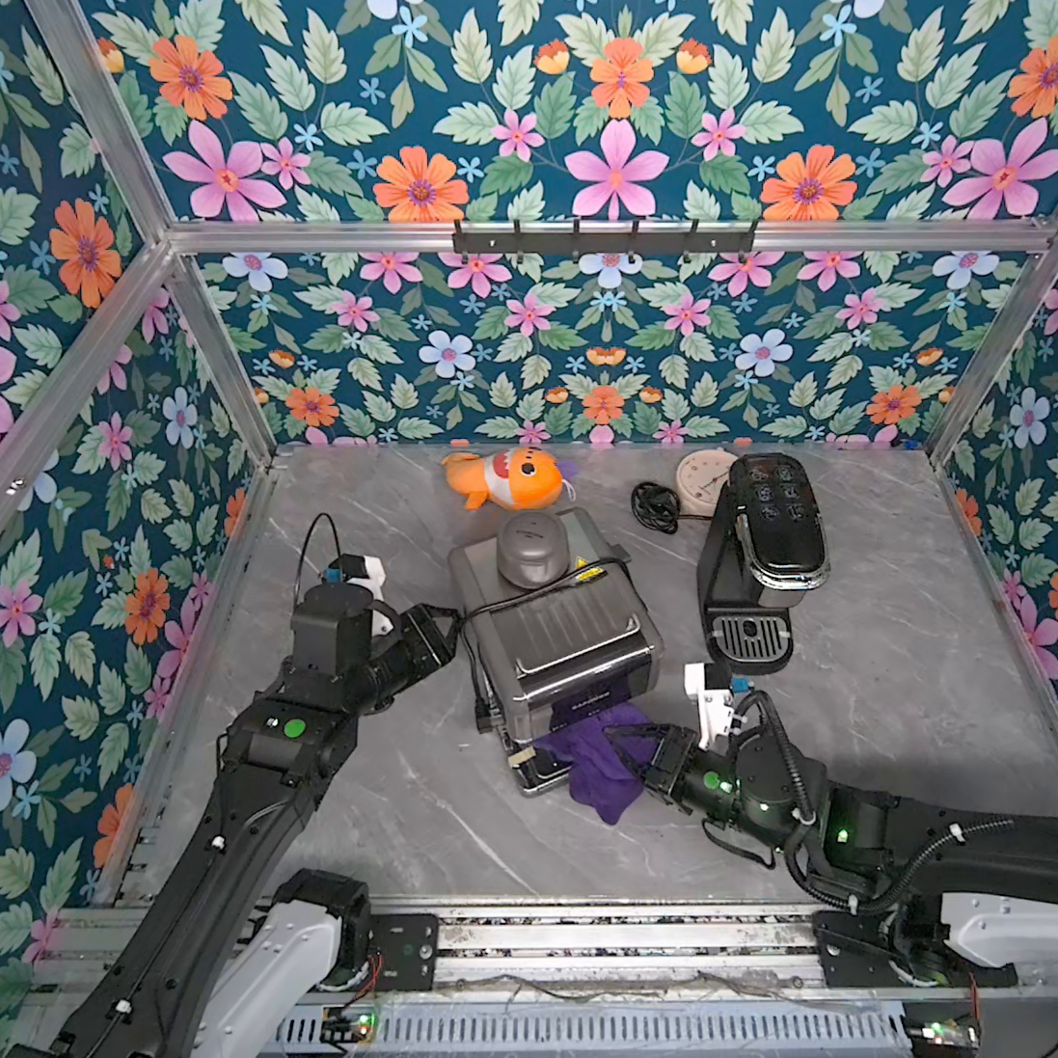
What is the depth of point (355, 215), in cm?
93.6
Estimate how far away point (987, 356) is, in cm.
109.3
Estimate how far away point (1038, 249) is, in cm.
95.5
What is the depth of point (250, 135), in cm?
85.4
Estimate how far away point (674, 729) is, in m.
0.690
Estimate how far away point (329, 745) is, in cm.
54.6
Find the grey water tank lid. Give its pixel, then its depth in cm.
(532, 545), 70.5 cm
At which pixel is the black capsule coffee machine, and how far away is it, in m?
(763, 540), 0.820 m
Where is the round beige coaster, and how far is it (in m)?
(701, 475), 1.154 m
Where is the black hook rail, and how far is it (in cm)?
(516, 243), 93.5 cm
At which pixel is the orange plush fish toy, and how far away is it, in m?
(522, 478), 1.068 m
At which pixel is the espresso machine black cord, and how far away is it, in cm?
(626, 576), 76.0 cm
